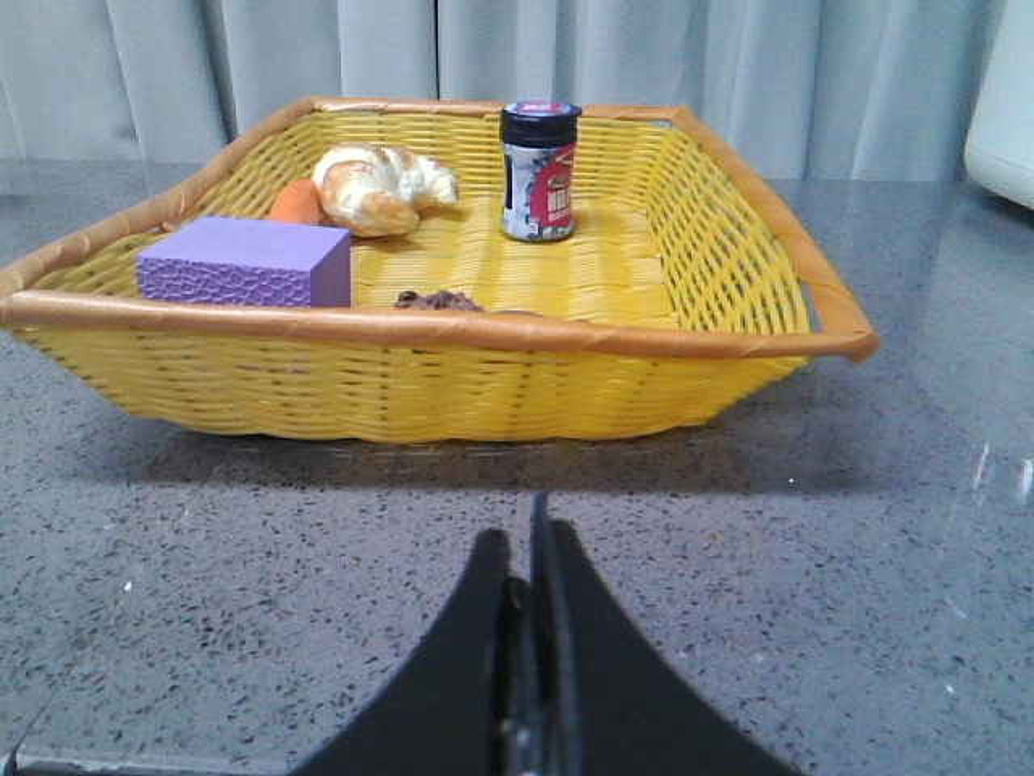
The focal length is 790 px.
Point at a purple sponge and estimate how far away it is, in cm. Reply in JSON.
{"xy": [220, 259], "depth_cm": 27.5}
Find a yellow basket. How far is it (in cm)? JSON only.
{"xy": [669, 306], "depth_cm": 42.2}
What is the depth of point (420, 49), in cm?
69.8
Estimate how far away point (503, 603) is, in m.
0.090
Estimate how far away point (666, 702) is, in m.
0.071
